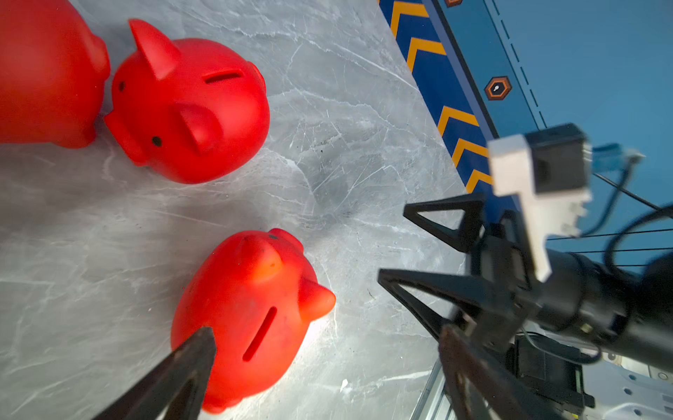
sideways and up-down end effector shift to the gripped red piggy bank at (54, 63) ... left: 0.159 m; up: 0.096 m
TCP approach distance the gripped red piggy bank at (54, 63) ... 0.094 m
